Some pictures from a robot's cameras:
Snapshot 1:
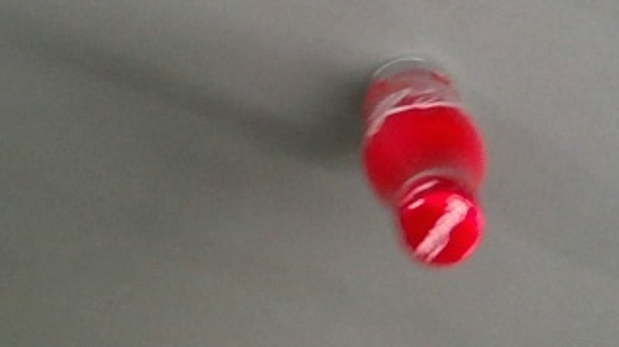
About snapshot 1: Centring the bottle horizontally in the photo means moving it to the left.
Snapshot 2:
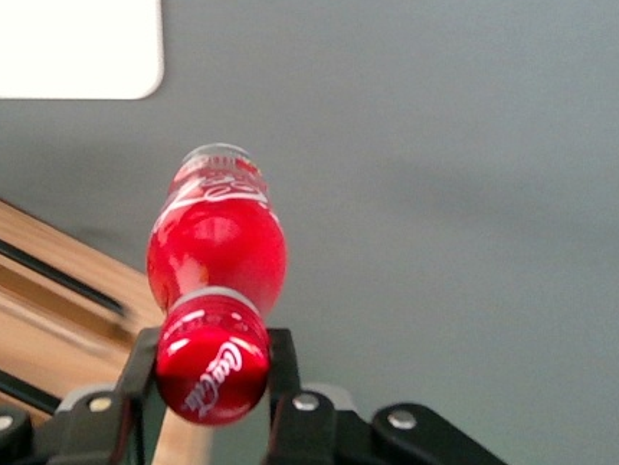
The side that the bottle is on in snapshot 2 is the left.
